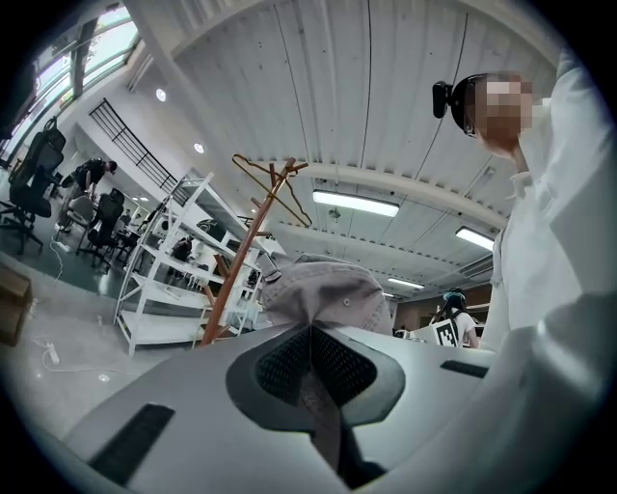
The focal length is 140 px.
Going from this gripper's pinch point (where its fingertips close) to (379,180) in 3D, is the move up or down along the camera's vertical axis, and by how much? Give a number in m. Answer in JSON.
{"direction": "up", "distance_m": 0.890}

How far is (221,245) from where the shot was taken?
66.70 inches

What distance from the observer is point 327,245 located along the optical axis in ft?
13.953

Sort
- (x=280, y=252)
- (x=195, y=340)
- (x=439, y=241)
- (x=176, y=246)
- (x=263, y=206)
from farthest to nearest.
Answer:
1. (x=280, y=252)
2. (x=176, y=246)
3. (x=439, y=241)
4. (x=195, y=340)
5. (x=263, y=206)

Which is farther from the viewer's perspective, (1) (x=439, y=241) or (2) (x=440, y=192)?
(1) (x=439, y=241)

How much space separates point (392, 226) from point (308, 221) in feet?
6.137

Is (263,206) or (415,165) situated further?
(415,165)

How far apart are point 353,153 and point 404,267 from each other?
12.130 ft

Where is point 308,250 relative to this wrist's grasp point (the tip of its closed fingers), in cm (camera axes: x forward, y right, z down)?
(500.7, -0.9, 2.1)

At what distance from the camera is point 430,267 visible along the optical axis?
125.36 inches

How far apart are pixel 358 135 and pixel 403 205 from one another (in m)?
1.282

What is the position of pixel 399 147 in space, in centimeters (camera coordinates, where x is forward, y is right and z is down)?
(126.7, 100.1, -112.0)

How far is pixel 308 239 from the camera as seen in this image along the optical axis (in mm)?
4313

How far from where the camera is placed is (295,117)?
133.5 centimetres

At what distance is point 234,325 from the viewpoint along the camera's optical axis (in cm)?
272.3

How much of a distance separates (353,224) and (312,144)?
1774mm

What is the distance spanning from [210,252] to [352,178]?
4.659 meters

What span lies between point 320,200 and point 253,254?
1984 millimetres

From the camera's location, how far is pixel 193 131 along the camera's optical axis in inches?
122.89

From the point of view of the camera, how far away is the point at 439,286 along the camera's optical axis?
161.65 inches

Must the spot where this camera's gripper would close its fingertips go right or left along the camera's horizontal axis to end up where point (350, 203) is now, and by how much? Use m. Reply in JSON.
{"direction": "right", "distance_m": 0.548}

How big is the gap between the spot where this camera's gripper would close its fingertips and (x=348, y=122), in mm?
1834

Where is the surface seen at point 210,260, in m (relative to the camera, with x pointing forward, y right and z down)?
(4.159, -3.157, 0.377)

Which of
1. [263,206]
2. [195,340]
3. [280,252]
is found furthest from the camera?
[280,252]

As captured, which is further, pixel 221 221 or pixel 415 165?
pixel 221 221

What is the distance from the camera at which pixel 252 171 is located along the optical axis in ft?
7.028

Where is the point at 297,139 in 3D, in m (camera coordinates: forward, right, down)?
(1.612, -0.148, -1.399)
